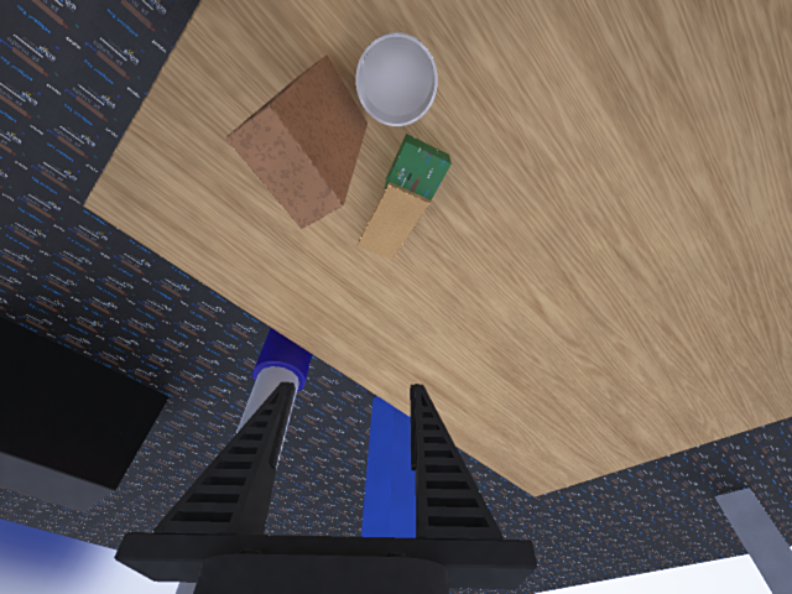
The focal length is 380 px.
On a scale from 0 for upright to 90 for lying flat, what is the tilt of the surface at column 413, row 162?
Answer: About 90°
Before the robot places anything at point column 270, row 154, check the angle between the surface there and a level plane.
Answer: About 0°
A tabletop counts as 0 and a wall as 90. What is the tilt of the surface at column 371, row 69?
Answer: About 0°
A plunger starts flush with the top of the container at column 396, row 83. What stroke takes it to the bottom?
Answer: About 25 mm
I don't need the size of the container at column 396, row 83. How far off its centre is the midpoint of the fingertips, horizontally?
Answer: About 44 mm
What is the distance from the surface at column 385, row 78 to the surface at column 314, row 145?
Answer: About 171 mm
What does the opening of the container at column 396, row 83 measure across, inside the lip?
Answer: About 71 mm
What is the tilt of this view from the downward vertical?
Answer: About 40°
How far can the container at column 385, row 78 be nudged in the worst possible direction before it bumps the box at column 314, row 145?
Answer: About 11 mm
